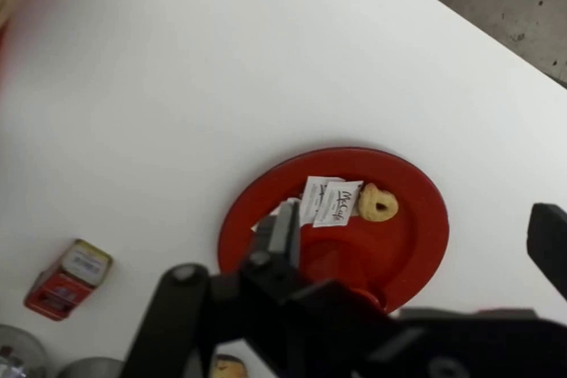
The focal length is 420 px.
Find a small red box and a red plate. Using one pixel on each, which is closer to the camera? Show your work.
Small red box: at (67, 281), depth ≈ 41.4 cm
Red plate: at (432, 218), depth ≈ 47.6 cm
Comparison: 41.4 < 47.6
Closer: small red box
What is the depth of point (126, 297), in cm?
48.3
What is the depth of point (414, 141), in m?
0.435
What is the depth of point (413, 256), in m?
0.500
